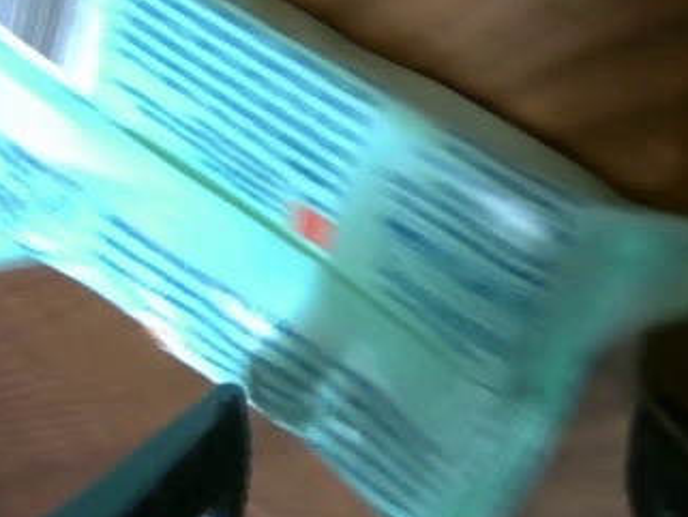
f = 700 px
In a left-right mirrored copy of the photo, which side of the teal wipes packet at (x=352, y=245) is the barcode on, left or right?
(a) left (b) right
b
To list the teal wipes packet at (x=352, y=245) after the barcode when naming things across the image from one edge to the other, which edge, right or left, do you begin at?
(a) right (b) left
b
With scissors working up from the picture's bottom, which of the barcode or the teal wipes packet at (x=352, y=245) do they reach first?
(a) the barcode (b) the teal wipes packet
b
